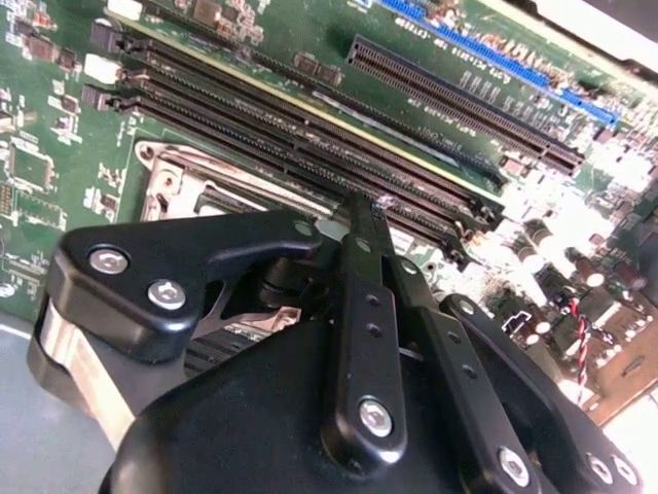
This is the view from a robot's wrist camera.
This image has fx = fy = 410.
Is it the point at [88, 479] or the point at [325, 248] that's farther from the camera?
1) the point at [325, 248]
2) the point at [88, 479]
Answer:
2) the point at [88, 479]
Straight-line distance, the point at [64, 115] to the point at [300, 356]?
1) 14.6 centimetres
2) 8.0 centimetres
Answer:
1) 14.6 centimetres
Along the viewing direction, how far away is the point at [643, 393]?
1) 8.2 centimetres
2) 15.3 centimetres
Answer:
2) 15.3 centimetres
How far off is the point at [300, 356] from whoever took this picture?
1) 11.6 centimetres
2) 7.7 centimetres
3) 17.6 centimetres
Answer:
2) 7.7 centimetres
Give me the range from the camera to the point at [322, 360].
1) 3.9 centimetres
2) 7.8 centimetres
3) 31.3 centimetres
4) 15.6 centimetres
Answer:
2) 7.8 centimetres
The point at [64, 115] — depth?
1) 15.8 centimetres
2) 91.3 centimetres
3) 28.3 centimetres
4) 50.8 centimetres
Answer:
1) 15.8 centimetres
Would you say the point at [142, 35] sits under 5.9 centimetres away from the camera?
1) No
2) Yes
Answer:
1) No
